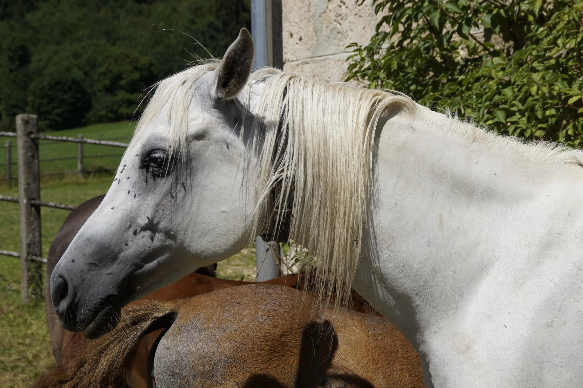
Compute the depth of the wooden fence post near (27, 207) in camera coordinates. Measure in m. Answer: 4.045
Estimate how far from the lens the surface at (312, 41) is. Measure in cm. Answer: 342.4
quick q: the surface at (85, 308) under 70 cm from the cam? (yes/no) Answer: No
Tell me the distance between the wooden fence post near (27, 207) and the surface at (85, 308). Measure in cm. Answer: 292.8
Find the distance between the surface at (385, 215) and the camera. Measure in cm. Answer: 131.8
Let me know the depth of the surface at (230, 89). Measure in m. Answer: 1.322
